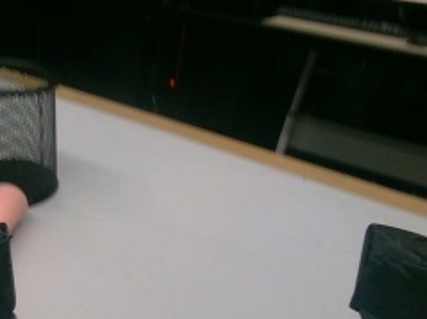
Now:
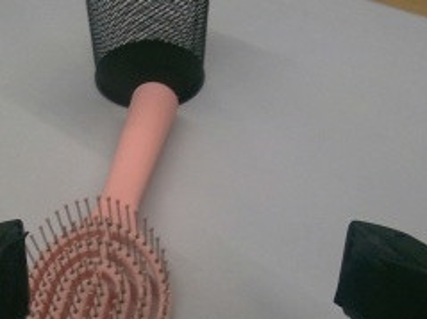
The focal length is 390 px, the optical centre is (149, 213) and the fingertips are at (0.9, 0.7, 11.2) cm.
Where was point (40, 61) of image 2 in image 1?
out of view
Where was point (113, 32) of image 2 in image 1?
out of view
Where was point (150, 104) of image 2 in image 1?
[1, 200]
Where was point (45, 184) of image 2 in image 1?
out of view
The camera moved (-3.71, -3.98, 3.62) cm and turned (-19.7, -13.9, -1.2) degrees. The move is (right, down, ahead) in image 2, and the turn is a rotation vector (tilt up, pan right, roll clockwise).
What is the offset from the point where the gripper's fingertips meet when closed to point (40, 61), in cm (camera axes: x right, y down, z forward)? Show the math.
Match in image 1: out of view, so can't triangulate
Estimated depth ≈ 31.7 cm
Right of the camera ≈ -8.9 cm
Down from the camera ≈ -12.5 cm
Offset = (right, down, depth) − fingertips = (-8.9, -12.5, 31.7) − (0.9, 0.7, 11.2) = (-9.8, -13.2, 20.5) cm
Would the fingertips close on that exact spot? no
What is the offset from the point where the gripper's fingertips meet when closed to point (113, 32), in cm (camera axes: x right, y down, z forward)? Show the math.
Match in image 1: out of view, so can't triangulate
Estimated depth ≈ 24.0 cm
Right of the camera = (x − centre x) × depth / focal length = (113 − 149) × 24.0 / 390 = -2.2 cm
Down from the camera = (y − centre y) × depth / focal length = (32 − 213) × 24.0 / 390 = -11.1 cm
Offset = (right, down, depth) − fingertips = (-2.2, -11.1, 24.0) − (0.9, 0.7, 11.2) = (-3.1, -11.8, 12.8) cm
Would the fingertips close on that exact spot? no
